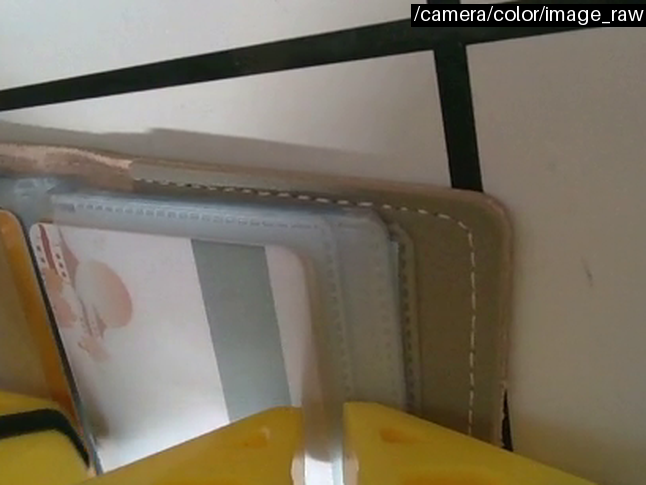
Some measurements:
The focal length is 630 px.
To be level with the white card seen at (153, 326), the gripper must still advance 0.016 meters.
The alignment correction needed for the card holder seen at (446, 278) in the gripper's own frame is 0.015 meters to the right and 0.029 meters up.
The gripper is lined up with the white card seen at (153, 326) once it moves 0.028 meters to the left and 0.008 meters up.
